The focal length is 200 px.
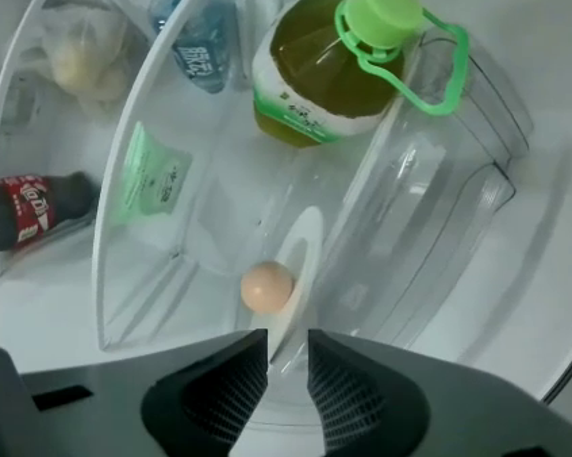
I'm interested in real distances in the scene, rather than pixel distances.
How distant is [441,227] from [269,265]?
0.497 feet

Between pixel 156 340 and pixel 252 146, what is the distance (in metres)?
0.363

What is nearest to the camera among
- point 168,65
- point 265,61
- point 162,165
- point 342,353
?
point 342,353

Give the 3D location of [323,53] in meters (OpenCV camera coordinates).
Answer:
(0.020, -0.093, 0.090)

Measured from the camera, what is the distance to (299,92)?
113mm

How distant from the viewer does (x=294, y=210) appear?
388 millimetres

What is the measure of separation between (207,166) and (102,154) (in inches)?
9.45

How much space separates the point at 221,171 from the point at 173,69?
0.758 feet

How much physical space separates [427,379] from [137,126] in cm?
25.6

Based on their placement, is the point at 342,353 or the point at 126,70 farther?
the point at 126,70

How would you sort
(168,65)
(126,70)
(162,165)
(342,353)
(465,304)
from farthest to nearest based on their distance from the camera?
(168,65), (126,70), (162,165), (465,304), (342,353)

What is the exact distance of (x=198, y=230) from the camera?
16.49 inches

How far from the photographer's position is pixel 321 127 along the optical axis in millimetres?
159

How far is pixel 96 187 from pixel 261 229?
37.2cm

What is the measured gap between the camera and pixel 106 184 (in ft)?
0.395

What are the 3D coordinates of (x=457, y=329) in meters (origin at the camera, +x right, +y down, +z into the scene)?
(0.156, 0.090, 0.142)

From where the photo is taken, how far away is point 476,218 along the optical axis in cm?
14.0

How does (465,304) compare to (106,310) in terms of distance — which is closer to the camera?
(465,304)

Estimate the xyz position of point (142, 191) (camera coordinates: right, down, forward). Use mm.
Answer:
(-142, -38, 180)

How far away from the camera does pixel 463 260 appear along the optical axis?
0.496ft

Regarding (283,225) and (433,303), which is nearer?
(433,303)

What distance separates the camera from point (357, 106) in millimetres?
115

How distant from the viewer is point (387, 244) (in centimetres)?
18.0
